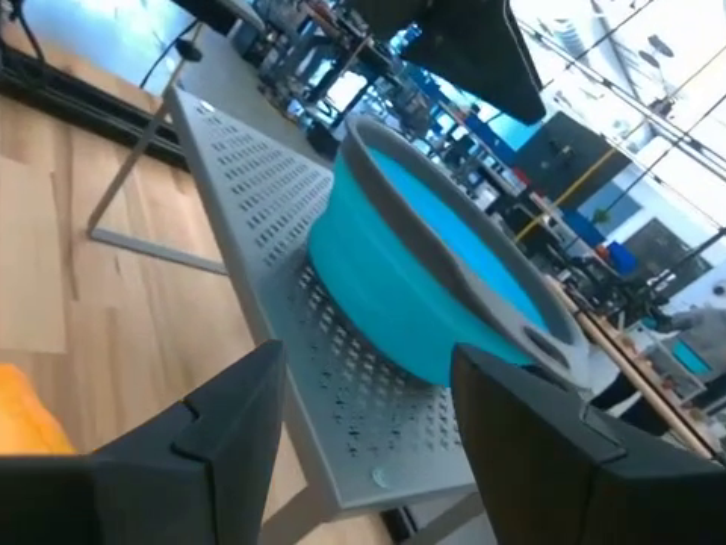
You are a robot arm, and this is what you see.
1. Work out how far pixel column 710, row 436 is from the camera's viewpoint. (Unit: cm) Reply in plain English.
The depth is 228 cm.
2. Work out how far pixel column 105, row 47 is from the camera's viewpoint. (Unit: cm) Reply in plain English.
The depth is 262 cm.
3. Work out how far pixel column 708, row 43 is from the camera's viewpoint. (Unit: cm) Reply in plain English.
The depth is 359 cm.
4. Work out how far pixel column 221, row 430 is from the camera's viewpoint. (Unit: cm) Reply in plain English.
The depth is 6 cm.
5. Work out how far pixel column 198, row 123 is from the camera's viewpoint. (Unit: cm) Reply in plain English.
The depth is 34 cm.
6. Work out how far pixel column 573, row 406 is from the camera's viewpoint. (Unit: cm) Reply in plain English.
The depth is 8 cm.
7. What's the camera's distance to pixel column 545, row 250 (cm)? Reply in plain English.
Close to 285 cm.
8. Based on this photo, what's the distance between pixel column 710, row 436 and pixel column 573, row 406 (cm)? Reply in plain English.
I'd say 277 cm.
